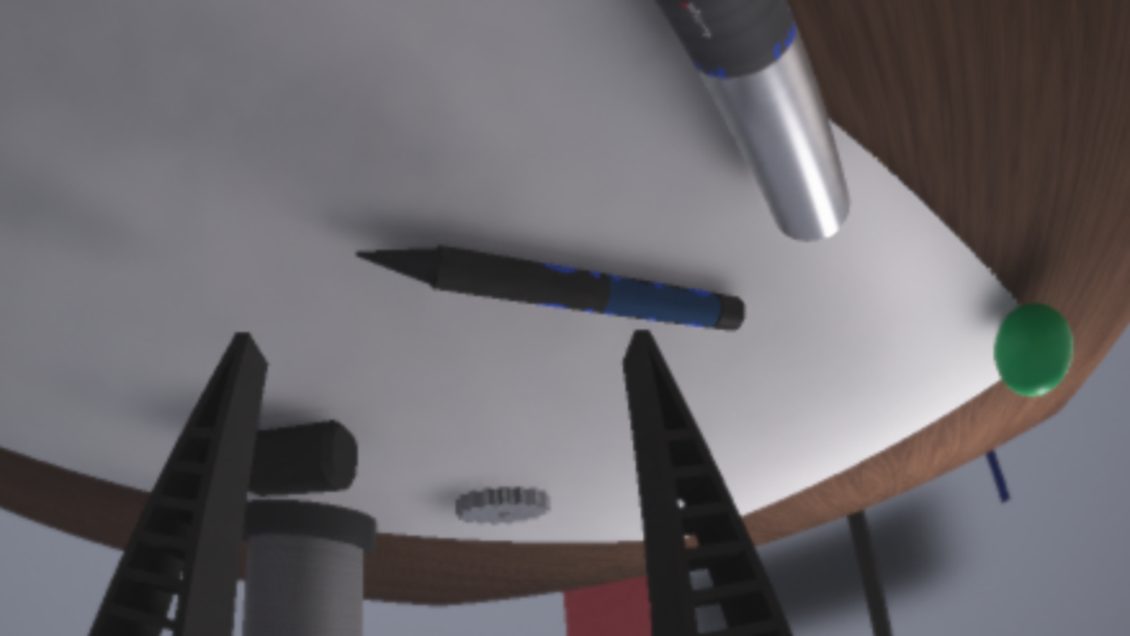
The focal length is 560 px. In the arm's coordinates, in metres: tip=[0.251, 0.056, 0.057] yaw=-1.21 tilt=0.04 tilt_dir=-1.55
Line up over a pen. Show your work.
Pen: at (559, 287)
Going straight down, the gripper lands at: (438, 271)
Error right in the picture ≈ 0.028 m
Error up in the picture ≈ 0.002 m
Picture right, in the arm's axes = (cos(yaw), sin(yaw)) = (cos(-1.21), sin(-1.21)) = (0.353, -0.936)
Picture up, in the arm's axes = (-sin(yaw), cos(yaw)) = (0.936, 0.353)
Move = error right × picture right + error up × picture up = 0.028 × (0.353, -0.936) + 0.002 × (0.936, 0.353) = (0.012, -0.026) m
Target = tip + move = (0.251, 0.056) + (0.012, -0.026) = (0.263, 0.030) m
Distance to move = √(0.012² + (-0.026)²) = 0.029 m
Lined up already (within 0.02 m)? 0.029 ≥ 0.02, so no
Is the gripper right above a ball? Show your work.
Ball: at (1033, 348)
Going straight down, the gripper lands at: (438, 271)
Error right in the picture ≈ 0.243 m
Error up in the picture ≈ -0.042 m
Picture right, in the arm's axes = (cos(yaw), sin(yaw)) = (cos(-1.21), sin(-1.21)) = (0.353, -0.936)
Picture up, in the arm's axes = (-sin(yaw), cos(yaw)) = (0.936, 0.353)
Move = error right × picture right + error up × picture up = 0.243 × (0.353, -0.936) + (-0.042) × (0.936, 0.353) = (0.046, -0.242) m
Target = tip + move = (0.251, 0.056) + (0.046, -0.242) = (0.297, -0.186) m
Distance to move = √(0.046² + (-0.242)²) = 0.246 m
Lined up (within 0.02 m)? 0.246 ≥ 0.02, so no
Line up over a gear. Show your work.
Gear: at (503, 500)
Going straight down, the gripper lands at: (438, 271)
Error right in the picture ≈ 0.018 m
Error up in the picture ≈ -0.181 m
Picture right, in the arm's axes = (cos(yaw), sin(yaw)) = (cos(-1.21), sin(-1.21)) = (0.353, -0.936)
Picture up, in the arm's axes = (-sin(yaw), cos(yaw)) = (0.936, 0.353)
Move = error right × picture right + error up × picture up = 0.018 × (0.353, -0.936) + (-0.181) × (0.936, 0.353) = (-0.163, -0.081) m
Target = tip + move = (0.251, 0.056) + (-0.163, -0.081) = (0.088, -0.025) m
Distance to move = √((-0.163)² + (-0.081)²) = 0.182 m
Lined up already (within 0.02 m)? 0.182 ≥ 0.02, so no
